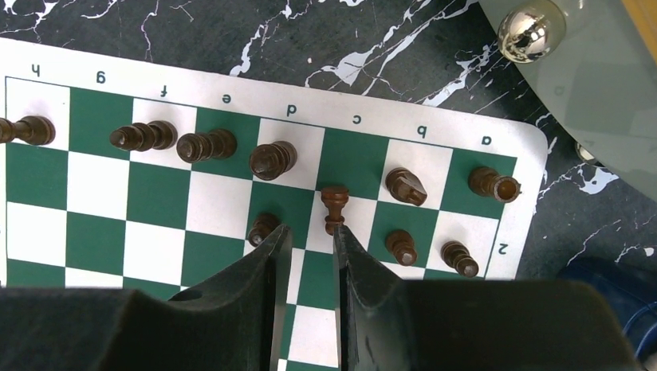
Q1. The point at <575, 177> to the point at <282, 299>, how far? I need it in centimetres. Leave out the unit.
A1. 18.4

Q2. How far away from the viewer does the point at <623, 138> sit? I need it in centimetres. Leave out the unit.
A2. 13.2

Q3. Camera distance of the point at <282, 299>? I need it in centimetres. Leave out the unit.
A3. 12.2

Q4. How far away does the point at <121, 84> sit from the point where this was shot? I need it in centimetres. Leave out the unit.
A4. 19.6

Q5. whats closer to the camera the point at <605, 114> or the point at <226, 166>
A5. point at <605, 114>

Q6. How distant is the point at <218, 192> from the point at <226, 166>? I need it in centimetres. Leave out the unit.
A6. 1.6

